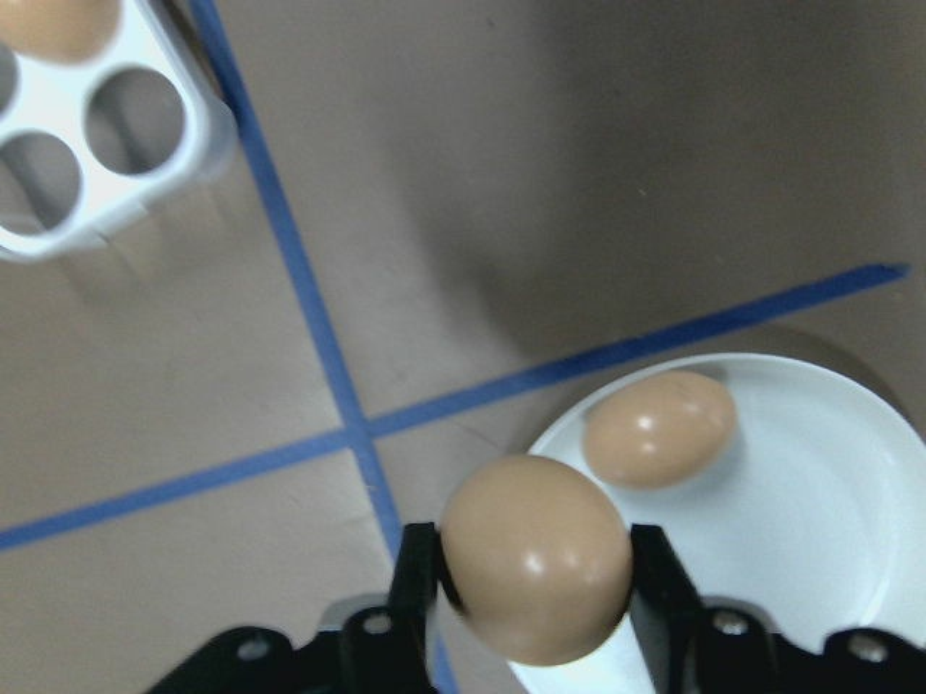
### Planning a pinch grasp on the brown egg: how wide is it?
4.0 cm.

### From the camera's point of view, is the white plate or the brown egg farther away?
The white plate.

